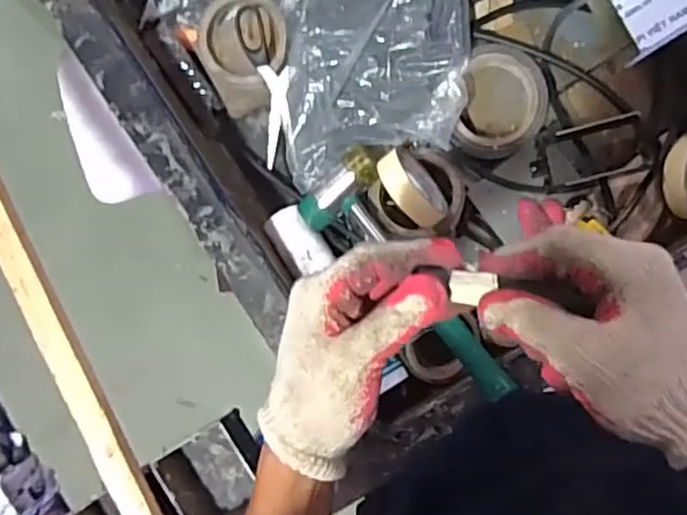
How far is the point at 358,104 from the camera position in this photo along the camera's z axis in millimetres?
660

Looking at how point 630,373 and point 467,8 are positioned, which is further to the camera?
point 467,8

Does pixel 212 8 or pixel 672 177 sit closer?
pixel 672 177

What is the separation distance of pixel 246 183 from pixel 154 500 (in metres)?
0.347

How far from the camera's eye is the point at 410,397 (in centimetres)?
70.6

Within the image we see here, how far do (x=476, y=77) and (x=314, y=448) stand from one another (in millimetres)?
455

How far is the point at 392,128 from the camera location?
652mm

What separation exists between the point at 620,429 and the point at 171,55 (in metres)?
0.598

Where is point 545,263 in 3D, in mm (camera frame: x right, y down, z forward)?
(107, 3, 336)

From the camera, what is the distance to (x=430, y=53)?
2.105 ft

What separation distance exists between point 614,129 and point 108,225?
3.489 feet

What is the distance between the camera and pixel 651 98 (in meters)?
0.635

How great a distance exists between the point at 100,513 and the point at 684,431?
0.618 m

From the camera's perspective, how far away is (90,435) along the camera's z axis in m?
0.639

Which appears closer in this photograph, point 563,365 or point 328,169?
point 563,365

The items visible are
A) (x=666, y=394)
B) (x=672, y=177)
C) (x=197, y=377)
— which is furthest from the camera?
(x=197, y=377)

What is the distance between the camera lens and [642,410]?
30.4 cm

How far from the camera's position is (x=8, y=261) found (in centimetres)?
65.1

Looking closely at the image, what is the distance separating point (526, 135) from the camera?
0.644m

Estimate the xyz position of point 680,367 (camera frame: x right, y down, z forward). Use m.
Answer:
(0.165, 0.053, 0.301)

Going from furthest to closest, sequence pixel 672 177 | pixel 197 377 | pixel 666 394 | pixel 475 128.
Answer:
pixel 197 377 > pixel 475 128 > pixel 672 177 > pixel 666 394

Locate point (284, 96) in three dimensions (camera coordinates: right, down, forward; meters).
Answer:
(-0.059, -0.168, 0.706)

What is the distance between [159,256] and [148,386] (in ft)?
0.932
